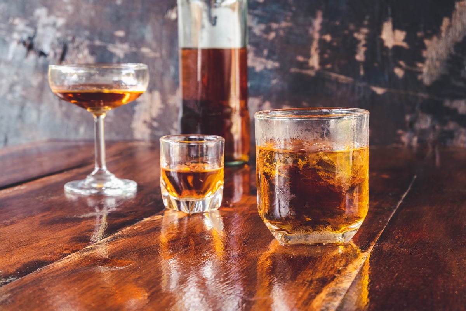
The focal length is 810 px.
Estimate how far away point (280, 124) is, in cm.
54.4
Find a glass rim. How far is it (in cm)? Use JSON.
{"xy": [312, 112], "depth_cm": 57.7}
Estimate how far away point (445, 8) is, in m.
0.977
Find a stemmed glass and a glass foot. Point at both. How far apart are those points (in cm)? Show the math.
Stemmed glass: pixel (98, 102), depth ≈ 76.8 cm
Glass foot: pixel (102, 186), depth ≈ 73.8 cm
Gap in the image plane ≈ 7.8 cm
Depth gap = 76.8 - 73.8 = 3.0 cm
Total distance = √(gap in the image plane² + depth gap²) = √(7.8² + 3.0²) = 8.4 cm
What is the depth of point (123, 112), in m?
1.126
